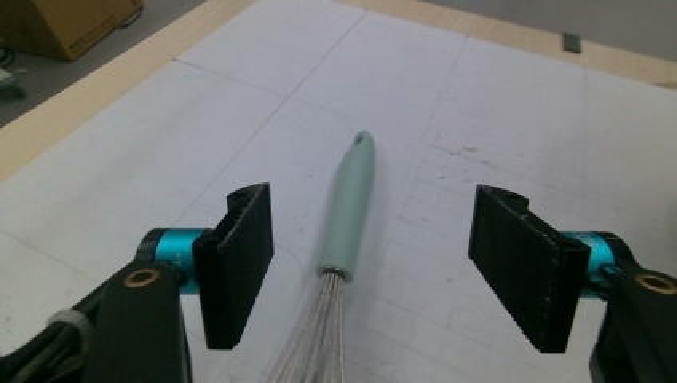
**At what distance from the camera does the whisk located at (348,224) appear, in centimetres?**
20.6 centimetres

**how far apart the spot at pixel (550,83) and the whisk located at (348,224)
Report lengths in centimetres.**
28.1 centimetres

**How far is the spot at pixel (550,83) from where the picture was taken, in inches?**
13.7 inches

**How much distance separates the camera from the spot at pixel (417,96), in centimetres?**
32.2 centimetres

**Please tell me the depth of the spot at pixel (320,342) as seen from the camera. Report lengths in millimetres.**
186 millimetres

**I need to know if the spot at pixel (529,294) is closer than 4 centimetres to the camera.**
no

